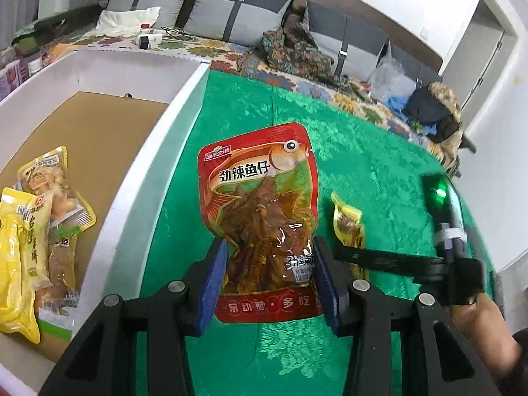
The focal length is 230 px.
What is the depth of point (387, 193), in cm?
42.8
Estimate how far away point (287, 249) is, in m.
0.11
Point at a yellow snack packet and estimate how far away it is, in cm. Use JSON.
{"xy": [349, 229], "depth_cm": 30.9}
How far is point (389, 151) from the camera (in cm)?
58.2
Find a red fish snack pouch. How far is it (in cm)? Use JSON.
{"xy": [259, 178], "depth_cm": 13.4}
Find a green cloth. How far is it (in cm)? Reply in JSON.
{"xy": [282, 366], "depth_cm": 17.3}
